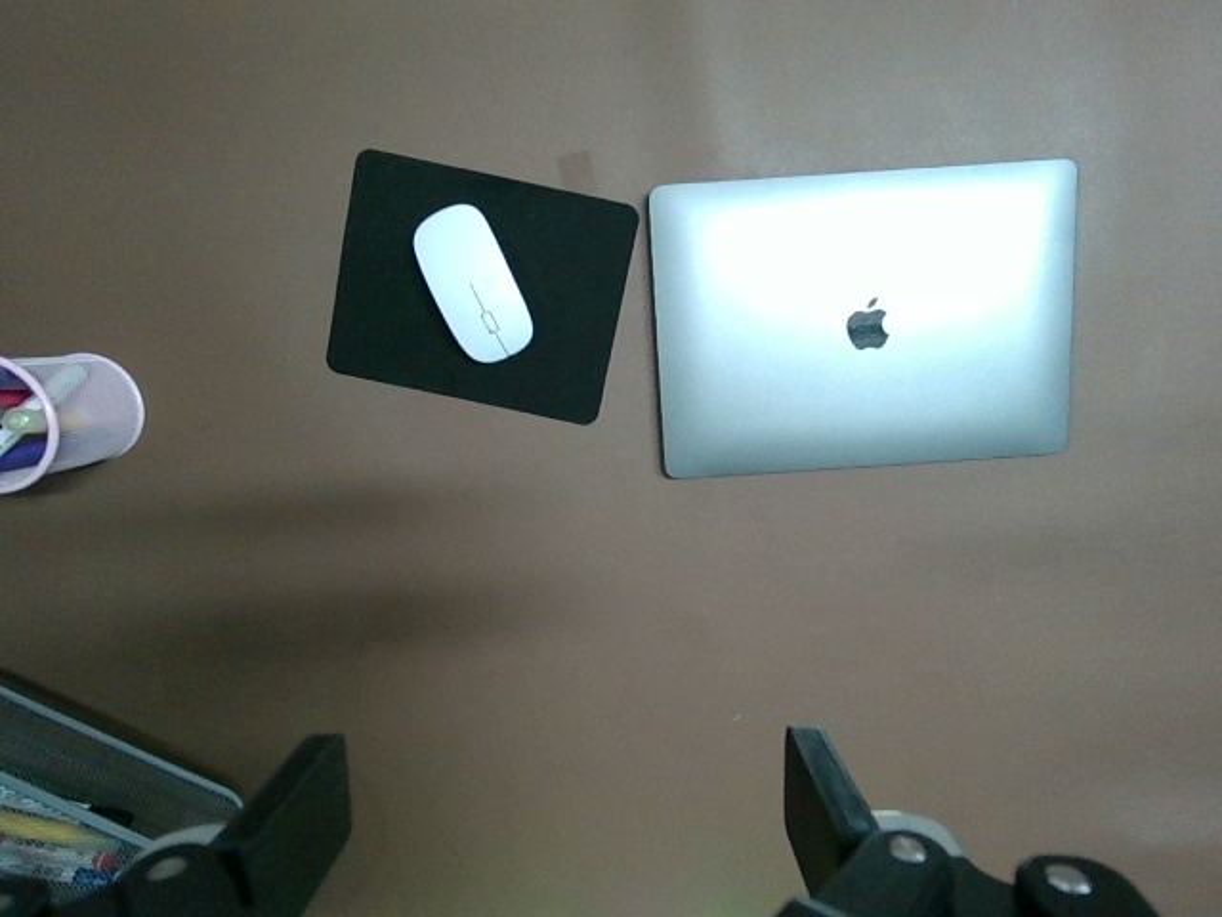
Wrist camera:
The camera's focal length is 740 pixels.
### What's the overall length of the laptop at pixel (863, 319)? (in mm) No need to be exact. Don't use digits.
three hundred four millimetres

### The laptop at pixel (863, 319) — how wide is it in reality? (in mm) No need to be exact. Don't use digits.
two hundred nine millimetres

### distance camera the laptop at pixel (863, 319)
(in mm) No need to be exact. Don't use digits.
five hundred thirty-six millimetres

